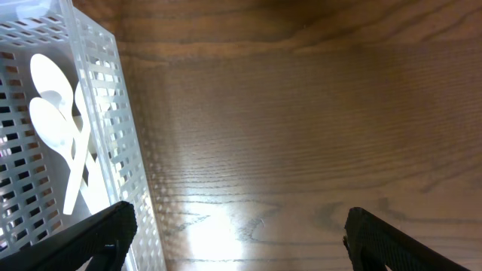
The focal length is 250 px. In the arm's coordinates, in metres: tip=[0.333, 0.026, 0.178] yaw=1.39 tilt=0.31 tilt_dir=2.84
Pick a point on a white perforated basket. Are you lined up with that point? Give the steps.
White perforated basket: pixel (46, 28)
Where the gripper would land: (232, 145)
Offset right in the picture ≈ -0.170 m
Offset up in the picture ≈ 0.114 m
Picture right, in the arm's axes = (cos(yaw), sin(yaw)) = (cos(1.39), sin(1.39)) = (0.180, 0.984)
Picture up, in the arm's axes = (-sin(yaw), cos(yaw)) = (-0.984, 0.180)
Move = offset right * picture right + offset up * picture up = -0.170 * (0.180, 0.984) + 0.114 * (-0.984, 0.180) = (-0.143, -0.147) m
Target = tip + move = (0.333, 0.026) + (-0.143, -0.147) = (0.190, -0.121) m
Length of the move = sqrt((-0.143)^2 + (-0.147)^2) = 0.205 m
Lined up (within 0.02 m)? 0.205 >= 0.02, so no
